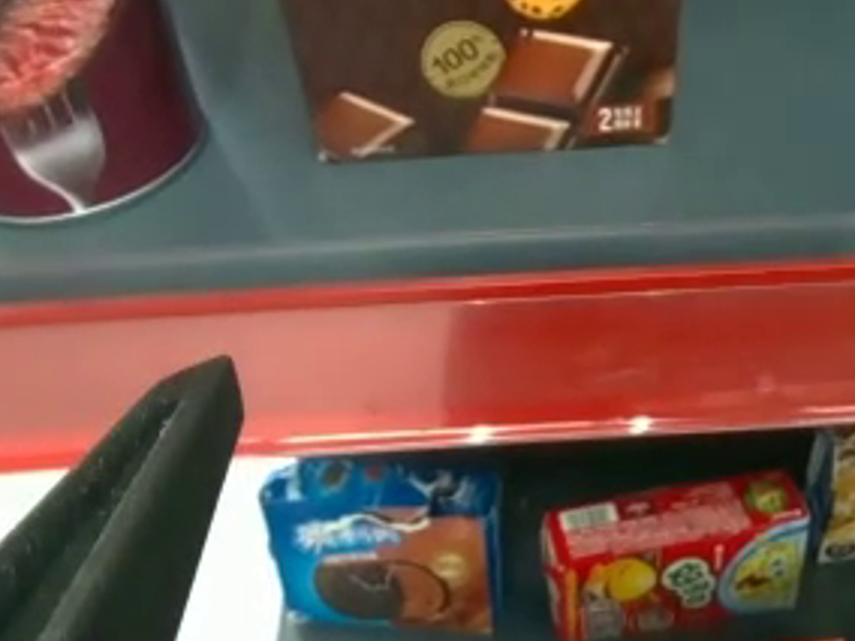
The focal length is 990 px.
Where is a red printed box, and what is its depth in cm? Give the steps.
Location: (672, 555)
Endpoints: (549, 582), (804, 533)
Size in pixels = sqrt((804 - 549)^2 + (582 - 533)^2) = 260 px
True size ≈ 15.0 cm
Depth = focal length * true size / size in pixels = 990 * 15.0 / 260 = 57.1 cm
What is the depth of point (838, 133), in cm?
25.4
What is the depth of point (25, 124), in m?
0.224
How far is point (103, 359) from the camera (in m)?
0.233
